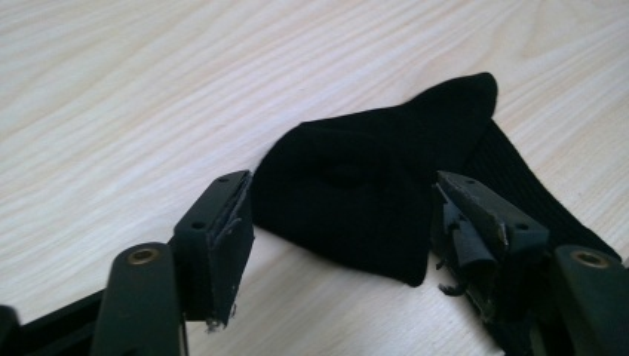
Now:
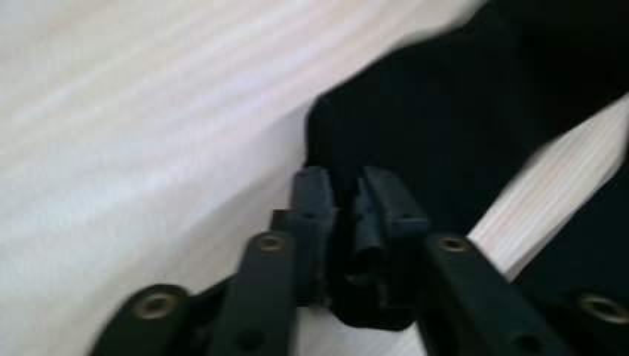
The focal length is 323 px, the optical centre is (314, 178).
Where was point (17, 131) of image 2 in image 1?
[107, 197]
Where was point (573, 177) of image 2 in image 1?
hidden
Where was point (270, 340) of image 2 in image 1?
on the gripper
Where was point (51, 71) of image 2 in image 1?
[134, 151]
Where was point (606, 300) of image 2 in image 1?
on the gripper
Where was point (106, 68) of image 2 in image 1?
[173, 148]
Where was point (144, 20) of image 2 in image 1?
[205, 107]
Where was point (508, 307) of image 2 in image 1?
on the gripper
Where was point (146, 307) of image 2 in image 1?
on the gripper
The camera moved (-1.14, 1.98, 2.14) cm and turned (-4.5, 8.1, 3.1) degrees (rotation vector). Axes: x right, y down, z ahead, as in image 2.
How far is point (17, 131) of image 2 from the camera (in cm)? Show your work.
Same point in image 1: (107, 197)
Lens distortion: small
Without the rotation = (107, 197) rotated by (4.5, -8.1, -3.1) degrees = (37, 186)
Disparity in y = 186 - 131 = 55 px
Pixels from centre = 186 - 178 = 8 px
Depth = (focal length * move down - pixels from centre * move ahead) / disparity = (323 * 1.98 - 8 * 2.14) / 55 = (639.54 - 17.12) / 55 = 622.42 / 55 = 11.3 cm
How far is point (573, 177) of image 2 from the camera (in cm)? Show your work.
Same point in image 1: hidden, so can't triangulate
Depth ~ 15.6 cm
